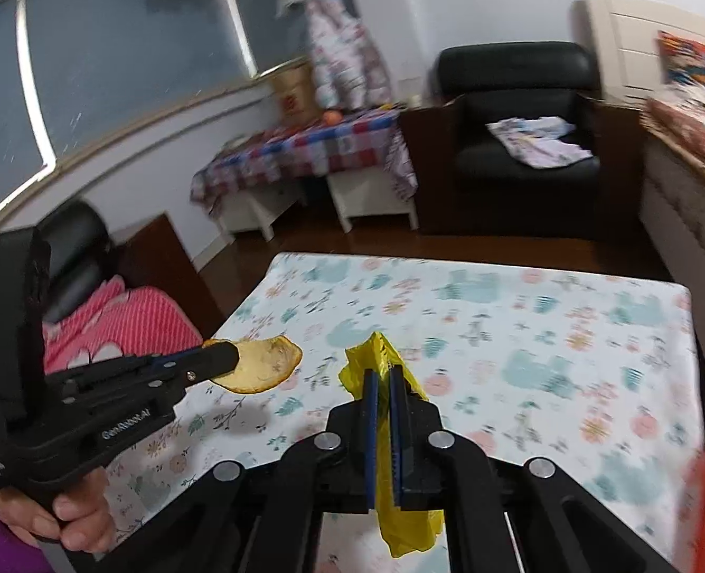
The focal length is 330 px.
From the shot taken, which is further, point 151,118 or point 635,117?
point 151,118

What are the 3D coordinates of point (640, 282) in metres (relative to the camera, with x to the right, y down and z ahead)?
(0.282, -0.006, 0.227)

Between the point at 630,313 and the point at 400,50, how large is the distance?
172.4 cm

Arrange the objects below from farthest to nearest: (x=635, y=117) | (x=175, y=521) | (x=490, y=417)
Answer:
(x=635, y=117) → (x=490, y=417) → (x=175, y=521)

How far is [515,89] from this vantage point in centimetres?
117.1

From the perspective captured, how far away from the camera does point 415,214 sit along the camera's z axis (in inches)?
52.50

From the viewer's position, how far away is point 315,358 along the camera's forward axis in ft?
1.014

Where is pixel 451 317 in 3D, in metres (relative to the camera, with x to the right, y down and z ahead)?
(0.093, 0.029, 0.295)

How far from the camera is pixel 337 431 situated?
0.087m

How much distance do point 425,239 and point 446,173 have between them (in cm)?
31.4

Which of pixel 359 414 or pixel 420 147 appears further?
pixel 420 147

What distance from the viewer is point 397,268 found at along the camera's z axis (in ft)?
1.211

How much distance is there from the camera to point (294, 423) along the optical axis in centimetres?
25.6

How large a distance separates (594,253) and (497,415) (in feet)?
3.603

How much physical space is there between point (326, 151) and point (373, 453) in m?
1.392

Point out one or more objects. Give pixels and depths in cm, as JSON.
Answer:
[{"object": "crumpled yellow plastic wrapper", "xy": [406, 521], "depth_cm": 9.6}, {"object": "peel", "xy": [266, 363], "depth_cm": 18.8}]

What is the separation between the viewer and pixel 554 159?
882 millimetres

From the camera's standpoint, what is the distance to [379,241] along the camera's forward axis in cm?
144.9
